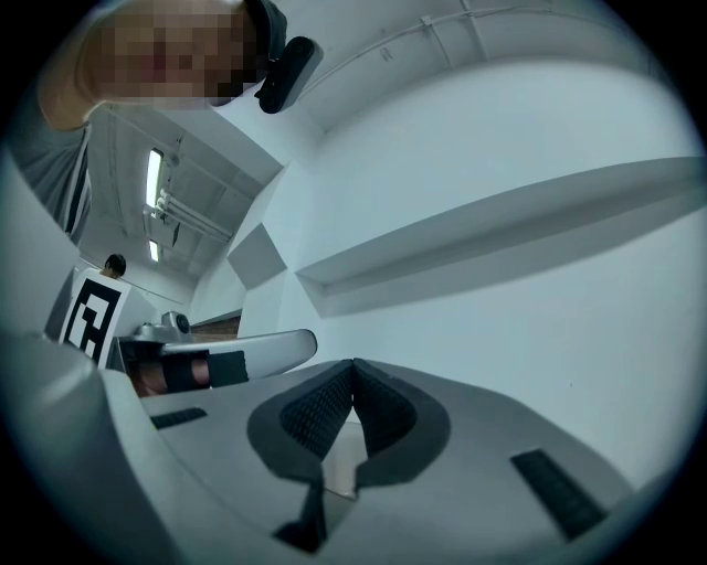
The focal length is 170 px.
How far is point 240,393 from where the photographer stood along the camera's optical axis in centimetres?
5.9

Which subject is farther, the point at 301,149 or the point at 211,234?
the point at 211,234

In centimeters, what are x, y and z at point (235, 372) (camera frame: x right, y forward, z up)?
(-6.9, 7.9, -5.4)

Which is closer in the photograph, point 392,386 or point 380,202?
point 392,386

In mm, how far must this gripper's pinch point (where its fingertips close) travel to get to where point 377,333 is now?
408

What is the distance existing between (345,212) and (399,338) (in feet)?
1.442

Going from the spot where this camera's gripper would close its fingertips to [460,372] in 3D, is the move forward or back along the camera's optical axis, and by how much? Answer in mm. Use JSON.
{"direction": "forward", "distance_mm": 221}

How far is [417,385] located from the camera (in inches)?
2.77

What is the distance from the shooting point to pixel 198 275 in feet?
11.303

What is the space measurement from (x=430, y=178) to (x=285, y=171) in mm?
664

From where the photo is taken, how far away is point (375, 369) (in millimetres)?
90

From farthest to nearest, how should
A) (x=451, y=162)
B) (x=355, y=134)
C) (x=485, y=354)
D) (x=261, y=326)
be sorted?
(x=355, y=134), (x=261, y=326), (x=451, y=162), (x=485, y=354)

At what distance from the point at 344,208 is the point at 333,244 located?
15.5cm

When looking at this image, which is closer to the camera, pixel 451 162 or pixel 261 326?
pixel 451 162

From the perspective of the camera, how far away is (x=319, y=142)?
1197 mm

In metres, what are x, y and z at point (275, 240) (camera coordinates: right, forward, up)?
(-0.280, 0.563, 0.149)

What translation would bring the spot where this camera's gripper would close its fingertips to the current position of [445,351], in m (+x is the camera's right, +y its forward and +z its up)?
(0.237, 0.259, -0.122)

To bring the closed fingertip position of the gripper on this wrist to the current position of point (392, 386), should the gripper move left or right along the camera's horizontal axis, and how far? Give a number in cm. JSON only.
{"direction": "right", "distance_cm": 2.6}

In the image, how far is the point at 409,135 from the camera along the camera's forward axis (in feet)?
1.726

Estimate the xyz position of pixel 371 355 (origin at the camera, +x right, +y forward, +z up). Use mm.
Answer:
(56, 475, -226)

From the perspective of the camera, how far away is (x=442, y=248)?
45.9cm

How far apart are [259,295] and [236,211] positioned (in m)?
2.274

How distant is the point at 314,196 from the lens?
29.74 inches

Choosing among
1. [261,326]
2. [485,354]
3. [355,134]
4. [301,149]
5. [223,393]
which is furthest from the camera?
[301,149]

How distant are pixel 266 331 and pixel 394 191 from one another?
0.607m

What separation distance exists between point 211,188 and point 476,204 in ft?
9.756

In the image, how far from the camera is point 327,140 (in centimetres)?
112.0
